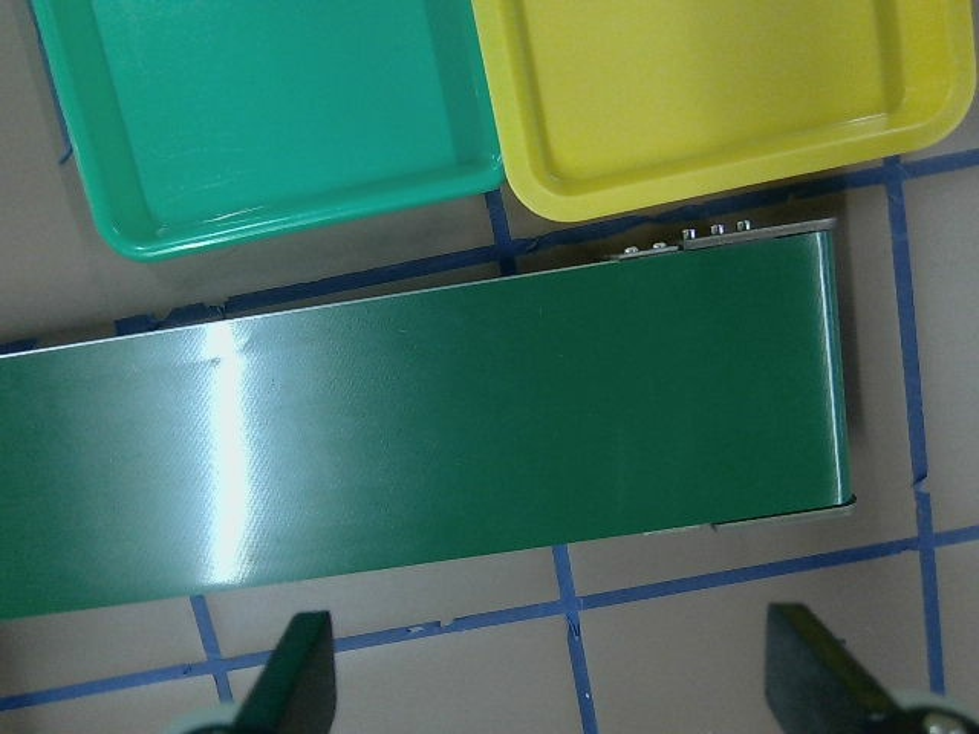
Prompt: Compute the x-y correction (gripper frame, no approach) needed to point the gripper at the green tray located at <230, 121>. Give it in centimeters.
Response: Aligning the claw with the green tray located at <230, 121> in the gripper frame takes 16.9 cm left and 17.4 cm up.

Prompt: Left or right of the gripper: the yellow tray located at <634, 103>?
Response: The yellow tray located at <634, 103>? right.

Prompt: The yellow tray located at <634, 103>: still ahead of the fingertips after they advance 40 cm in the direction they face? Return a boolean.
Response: false

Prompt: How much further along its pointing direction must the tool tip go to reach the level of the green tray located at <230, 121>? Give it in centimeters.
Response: About 28.4 cm.

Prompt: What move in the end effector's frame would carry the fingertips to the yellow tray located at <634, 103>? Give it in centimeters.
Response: In gripper coordinates, the offset from the fingertips to the yellow tray located at <634, 103> is 7.1 cm right, 18.4 cm up and 28.2 cm forward.

